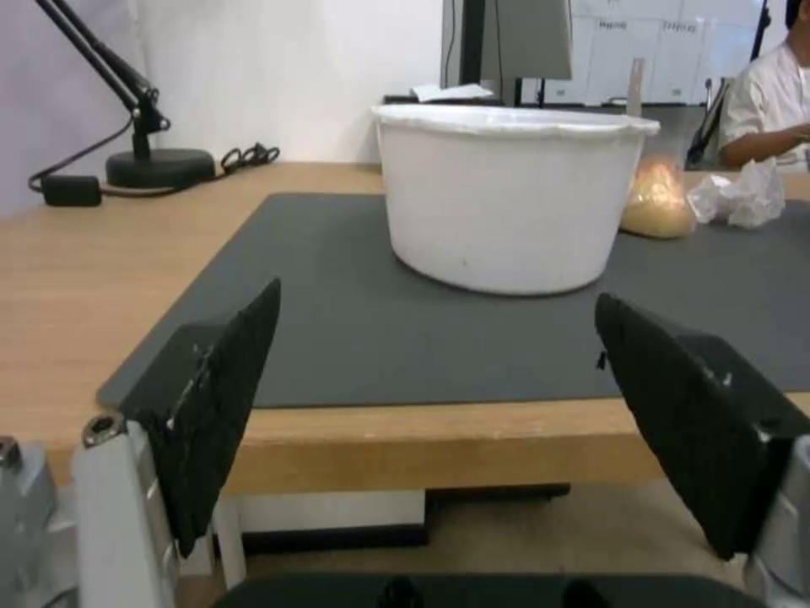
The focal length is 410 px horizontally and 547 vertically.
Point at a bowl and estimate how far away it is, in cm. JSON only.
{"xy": [510, 194], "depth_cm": 27.4}
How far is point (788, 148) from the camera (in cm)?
159.7
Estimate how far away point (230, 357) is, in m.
0.097
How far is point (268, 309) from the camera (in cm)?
11.9
